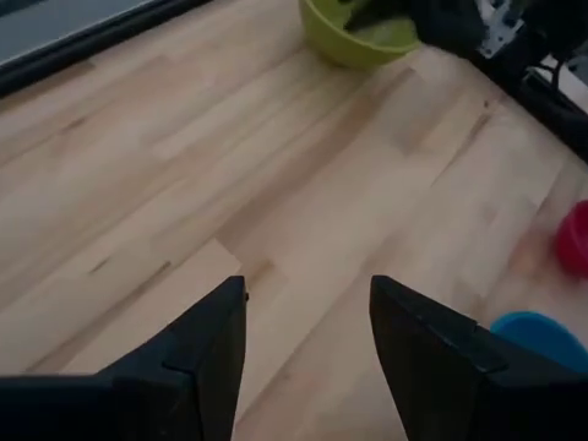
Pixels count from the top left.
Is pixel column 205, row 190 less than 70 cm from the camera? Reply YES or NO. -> YES
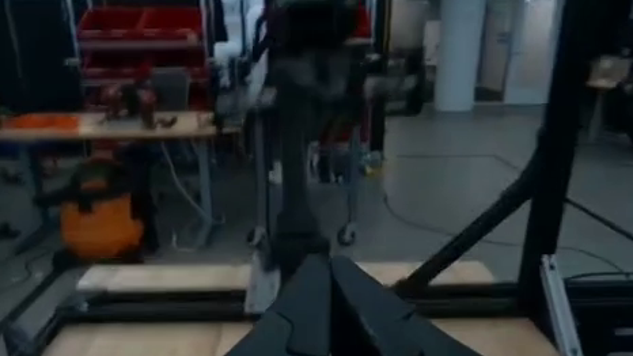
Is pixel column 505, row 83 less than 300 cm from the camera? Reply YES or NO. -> NO
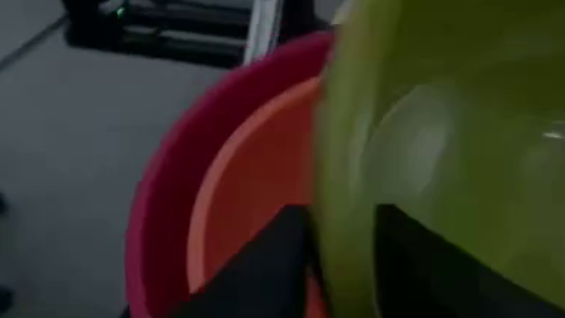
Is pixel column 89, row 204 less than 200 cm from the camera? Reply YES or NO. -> YES
